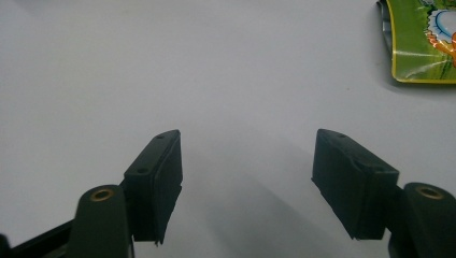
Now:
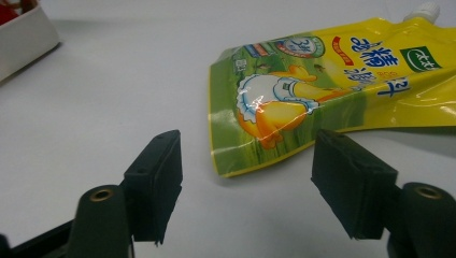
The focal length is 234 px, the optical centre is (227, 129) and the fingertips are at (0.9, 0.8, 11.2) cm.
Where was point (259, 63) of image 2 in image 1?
[448, 4]
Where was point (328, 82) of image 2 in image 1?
out of view
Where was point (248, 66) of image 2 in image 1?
[437, 3]
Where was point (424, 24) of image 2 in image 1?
out of view
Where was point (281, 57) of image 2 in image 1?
out of view
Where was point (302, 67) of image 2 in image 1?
out of view
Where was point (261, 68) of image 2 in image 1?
[452, 7]
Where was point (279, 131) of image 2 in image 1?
out of view
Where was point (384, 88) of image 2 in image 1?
out of view
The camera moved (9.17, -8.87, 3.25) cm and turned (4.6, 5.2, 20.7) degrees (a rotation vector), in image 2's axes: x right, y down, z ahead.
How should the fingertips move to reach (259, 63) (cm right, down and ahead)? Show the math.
In image 1: (448, 4)
Lens distortion: small
With the camera's turn undone = (448, 4) rotated by (-4.6, -5.2, -20.7) degrees = (355, -24)
Shift in x = 355 − 259 = 96 px
Pixels from centre = 355 − 227 = 128 px
Depth = (focal length × move right − pixels from centre × move ahead) ÷ shift = (234 × 9.17 − 128 × 3.25) ÷ 96 = (2145.78 − 416) ÷ 96 = 1729.78 ÷ 96 = 18.0 cm
Right of the camera = (x − centre x) × depth ÷ focal length = (259 − 227) × 18.0 ÷ 234 = 2.5 cm
Down from the camera = (y − centre y) × depth ÷ focal length = (63 − 129) × 18.0 ÷ 234 = -5.1 cm
From the fingertips = (right, down, depth) − fingertips = (2.5, -5.1, 18.0) − (0.9, 0.8, 11.2) = (1.6, -5.9, 6.8) cm
Between the fingers? no
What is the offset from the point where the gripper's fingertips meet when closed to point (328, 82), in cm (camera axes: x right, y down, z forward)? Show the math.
In image 1: out of view, so can't triangulate
Depth ≈ 16.0 cm
Right of the camera = (x − centre x) × depth ÷ focal length = (328 − 227) × 16.0 ÷ 234 = 6.9 cm
Down from the camera = (y − centre y) × depth ÷ focal length = (82 − 129) × 16.0 ÷ 234 = -3.2 cm
From the fingertips = (right, down, depth) − fingertips = (6.9, -3.2, 16.0) − (0.9, 0.8, 11.2) = (6.0, -4.0, 4.8) cm
Between the fingers? no
